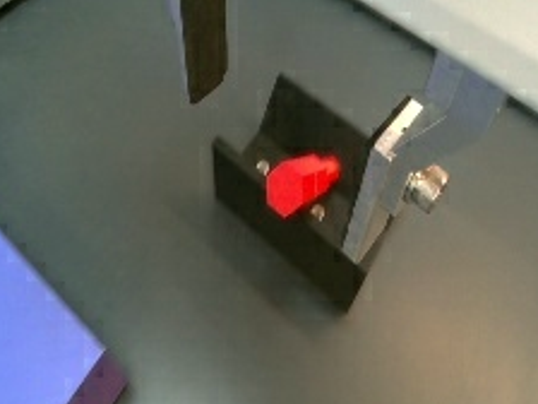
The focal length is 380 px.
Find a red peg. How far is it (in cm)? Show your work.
Position in the image: (294, 183)
Edges: (287, 158), (314, 198)
Size in pixels = √((314 − 287)² + (198 − 158)²) = 48 px
Physical size ≈ 2.7 cm
Depth = focal length × physical size / size in pixels = 380 × 2.7 / 48 = 21.4 cm
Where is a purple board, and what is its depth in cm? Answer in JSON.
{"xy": [30, 385], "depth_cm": 18.4}
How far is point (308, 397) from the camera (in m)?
0.24
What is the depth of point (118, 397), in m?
0.23
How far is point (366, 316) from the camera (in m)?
0.26
